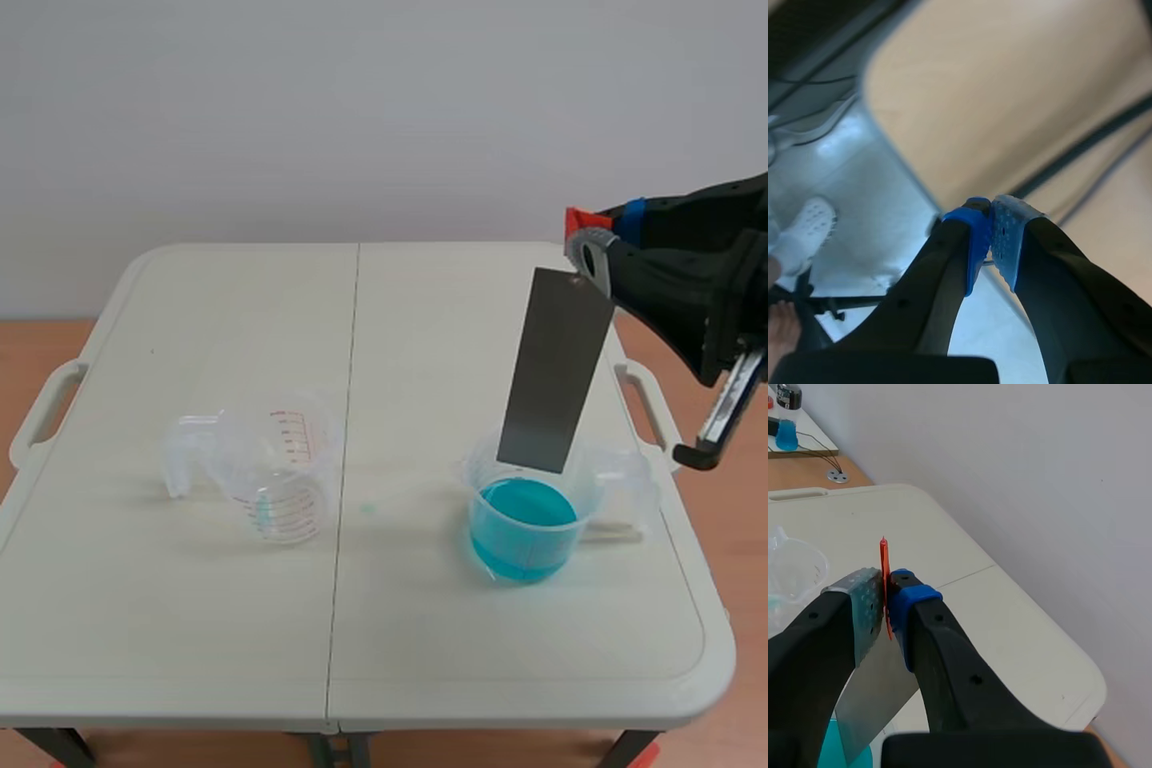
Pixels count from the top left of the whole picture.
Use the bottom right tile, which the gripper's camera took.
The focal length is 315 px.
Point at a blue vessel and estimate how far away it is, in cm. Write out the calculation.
Pixel: (785, 436)
Endpoints: (786, 419), (786, 450)
Span in the image = 450 - 419 = 31 px
Physical span ~ 9.3 cm
Depth = focal length * physical span / span in the image = 315 * 9.3 / 31 = 94.5 cm
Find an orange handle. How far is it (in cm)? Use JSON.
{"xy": [886, 584], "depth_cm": 12.8}
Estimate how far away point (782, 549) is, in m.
0.36
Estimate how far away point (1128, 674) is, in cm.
60.5
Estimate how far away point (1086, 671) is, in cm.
49.1
